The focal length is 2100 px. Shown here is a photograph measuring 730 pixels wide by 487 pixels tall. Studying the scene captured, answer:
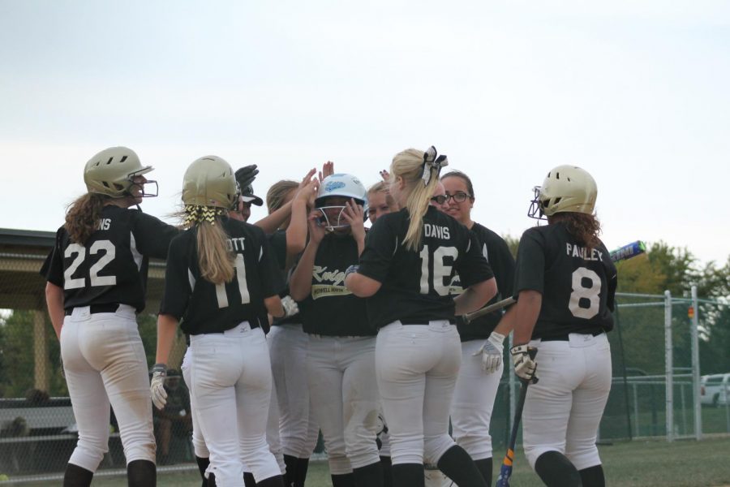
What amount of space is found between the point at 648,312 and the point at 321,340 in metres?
22.9

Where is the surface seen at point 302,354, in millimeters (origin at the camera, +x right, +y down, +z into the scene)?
(-391, 688, 13047)

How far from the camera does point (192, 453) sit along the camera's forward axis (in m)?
24.5

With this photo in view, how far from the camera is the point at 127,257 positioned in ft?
39.9

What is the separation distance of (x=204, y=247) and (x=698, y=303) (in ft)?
83.4

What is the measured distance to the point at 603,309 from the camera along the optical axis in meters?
11.9

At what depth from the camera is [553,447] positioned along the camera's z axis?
1155 cm

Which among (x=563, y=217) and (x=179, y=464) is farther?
(x=179, y=464)

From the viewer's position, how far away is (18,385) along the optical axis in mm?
23234

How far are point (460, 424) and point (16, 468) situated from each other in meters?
9.89

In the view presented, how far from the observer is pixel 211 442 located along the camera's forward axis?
10969 mm

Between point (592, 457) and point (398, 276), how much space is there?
160 centimetres

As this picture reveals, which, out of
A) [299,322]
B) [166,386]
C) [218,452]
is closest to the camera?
[218,452]

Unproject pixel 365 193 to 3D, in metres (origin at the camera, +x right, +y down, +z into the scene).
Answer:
(0.00, -0.31, 13.04)

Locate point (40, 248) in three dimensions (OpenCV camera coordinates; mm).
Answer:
(-3609, 59, 23375)

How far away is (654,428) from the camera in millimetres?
33719

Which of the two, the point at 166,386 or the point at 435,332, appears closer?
the point at 435,332

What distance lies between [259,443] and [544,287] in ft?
6.02

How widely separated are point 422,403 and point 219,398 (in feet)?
3.99

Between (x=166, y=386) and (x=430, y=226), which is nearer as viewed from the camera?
(x=430, y=226)

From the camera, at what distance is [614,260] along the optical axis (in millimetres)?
12891

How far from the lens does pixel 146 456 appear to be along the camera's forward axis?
1187cm

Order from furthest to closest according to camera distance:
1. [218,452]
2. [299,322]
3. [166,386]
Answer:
[166,386]
[299,322]
[218,452]
